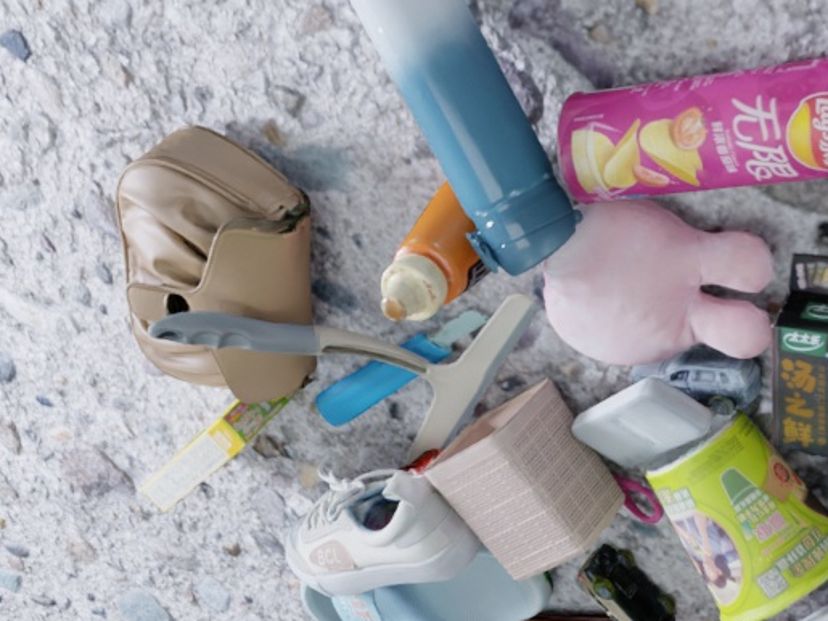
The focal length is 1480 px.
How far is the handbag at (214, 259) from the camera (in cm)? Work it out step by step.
Opposite edges: (210, 130), (212, 387)
True size ~ 19.0 cm
Size in pixels = sqrt((212 - 210)**2 + (387 - 130)**2) = 257 px
Depth = focal length * true size / size in pixels = 1480 * 19.0 / 257 = 109.4 cm
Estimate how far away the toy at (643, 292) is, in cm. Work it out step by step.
Opposite edges: (541, 273), (774, 273)
True size ~ 15.2 cm
Size in pixels = 774 - 541 = 233 px
Depth = focal length * true size / size in pixels = 1480 * 15.2 / 233 = 96.5 cm
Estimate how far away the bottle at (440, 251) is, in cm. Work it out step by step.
Opposite edges: (462, 208), (388, 318)
True size ~ 8.6 cm
Size in pixels = sqrt((462 - 388)**2 + (318 - 208)**2) = 133 px
Depth = focal length * true size / size in pixels = 1480 * 8.6 / 133 = 95.7 cm
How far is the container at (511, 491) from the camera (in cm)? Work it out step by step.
Opposite edges: (486, 412), (580, 557)
True size ~ 12.7 cm
Size in pixels = sqrt((580 - 486)**2 + (557 - 412)**2) = 173 px
Depth = focal length * true size / size in pixels = 1480 * 12.7 / 173 = 108.6 cm
